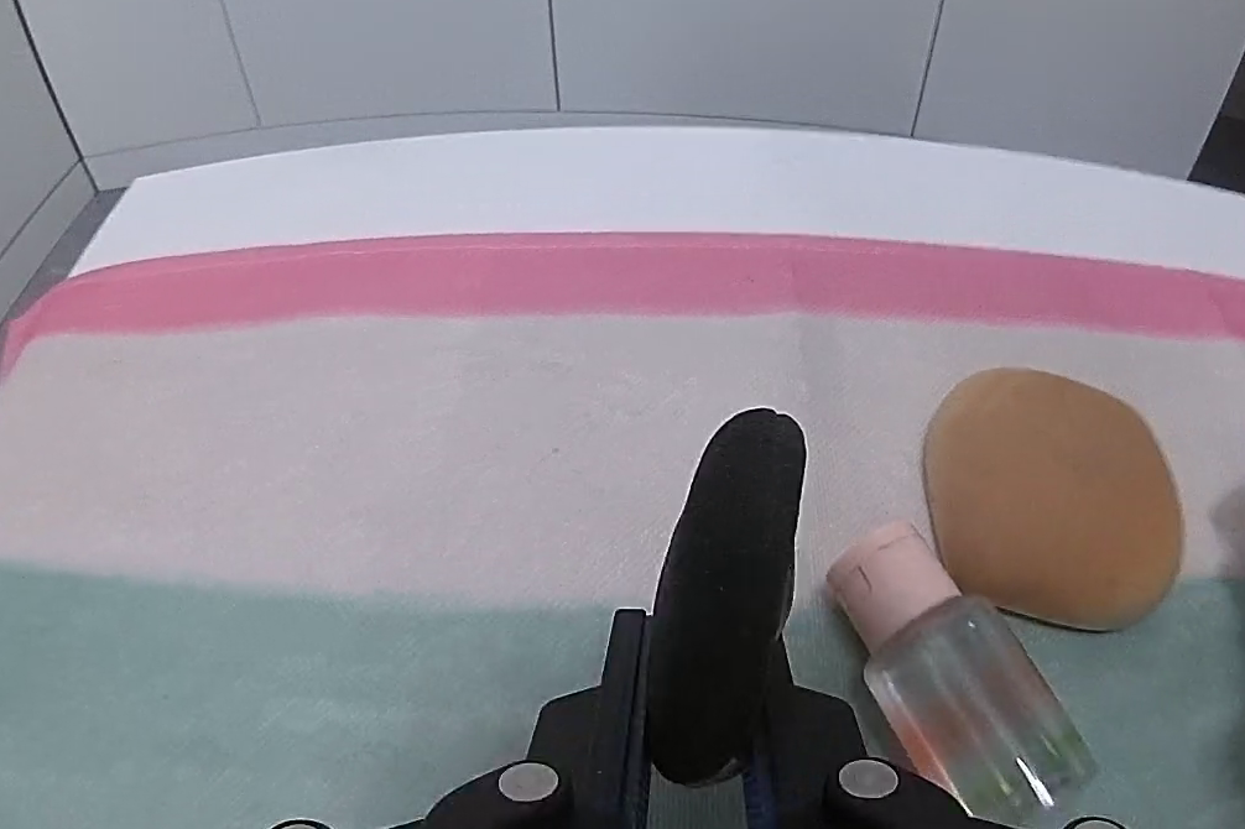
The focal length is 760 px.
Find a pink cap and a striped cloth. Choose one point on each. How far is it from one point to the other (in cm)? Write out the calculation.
Pink cap: at (886, 580), depth ~ 13.1 cm
Striped cloth: at (281, 536), depth ~ 15.3 cm
Offset in the image plane ~ 12.7 cm
Depth offset = 15.3 - 13.1 = 2.2 cm
Straight-line distance = sqrt(offset in the image plane**2 + depth offset**2) = sqrt(12.7**2 + 2.2**2) = 12.9 cm
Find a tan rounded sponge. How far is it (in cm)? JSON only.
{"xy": [1051, 491], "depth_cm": 14.6}
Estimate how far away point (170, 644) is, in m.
0.136
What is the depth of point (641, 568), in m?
0.153
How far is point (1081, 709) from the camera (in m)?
0.135
